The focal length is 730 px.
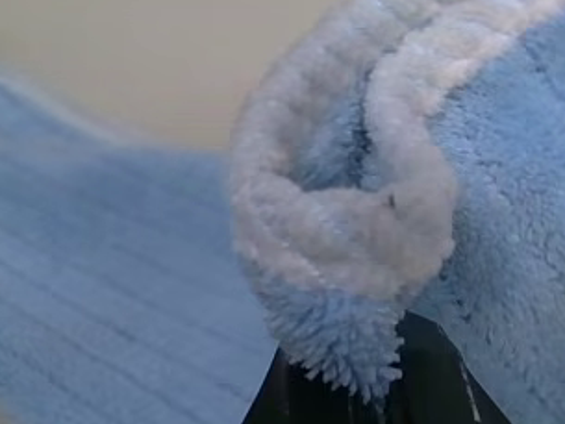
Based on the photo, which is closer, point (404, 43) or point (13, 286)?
point (404, 43)

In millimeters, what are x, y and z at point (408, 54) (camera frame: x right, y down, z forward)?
(15, -19, 90)

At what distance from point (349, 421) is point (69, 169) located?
0.666 feet

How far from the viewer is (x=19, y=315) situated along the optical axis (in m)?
0.199

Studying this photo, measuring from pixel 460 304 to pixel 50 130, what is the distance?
219 mm

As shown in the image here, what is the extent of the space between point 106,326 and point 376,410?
0.132 metres

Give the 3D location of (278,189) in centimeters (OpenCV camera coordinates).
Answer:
(0.0, -0.2, 7.3)

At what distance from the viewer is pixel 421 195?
0.073 metres

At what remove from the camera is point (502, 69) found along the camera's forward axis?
0.092 meters

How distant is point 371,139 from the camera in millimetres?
85

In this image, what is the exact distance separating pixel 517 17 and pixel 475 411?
51 millimetres

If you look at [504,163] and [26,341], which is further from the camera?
[26,341]

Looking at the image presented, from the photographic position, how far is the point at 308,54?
8.9cm

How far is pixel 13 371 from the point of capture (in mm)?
188

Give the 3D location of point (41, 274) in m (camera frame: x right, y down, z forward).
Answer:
(-0.070, 0.018, 0.209)

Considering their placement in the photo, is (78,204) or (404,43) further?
(78,204)

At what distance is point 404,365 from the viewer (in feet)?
0.226

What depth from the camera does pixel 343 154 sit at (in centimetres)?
8.6

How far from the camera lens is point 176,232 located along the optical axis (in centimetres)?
21.3

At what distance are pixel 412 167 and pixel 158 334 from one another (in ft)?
0.387

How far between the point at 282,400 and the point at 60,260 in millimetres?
159
